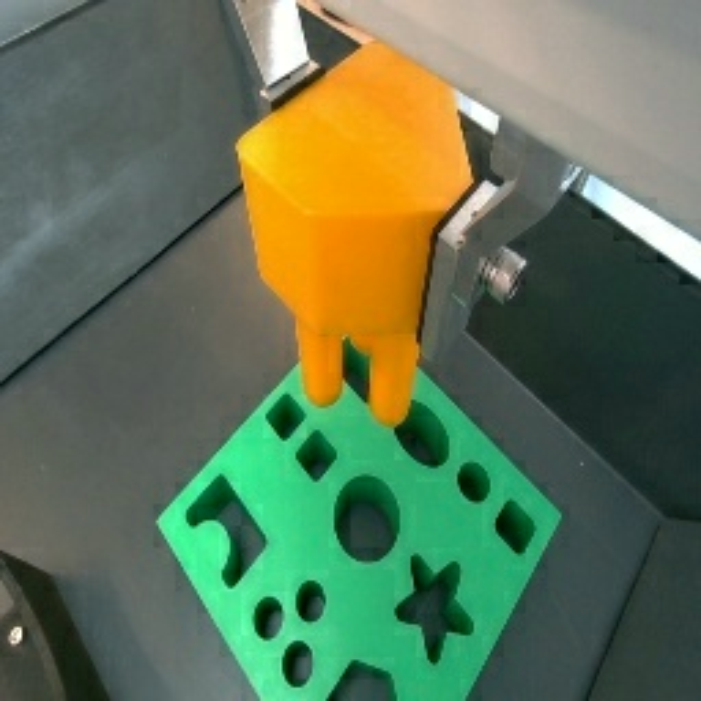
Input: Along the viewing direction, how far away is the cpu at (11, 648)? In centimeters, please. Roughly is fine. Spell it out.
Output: Cpu not found.
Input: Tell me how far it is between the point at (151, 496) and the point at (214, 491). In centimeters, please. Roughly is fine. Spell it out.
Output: Eight centimetres.
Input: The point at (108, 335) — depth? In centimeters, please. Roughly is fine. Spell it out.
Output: Forty-six centimetres.
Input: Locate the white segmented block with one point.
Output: Not in the image.
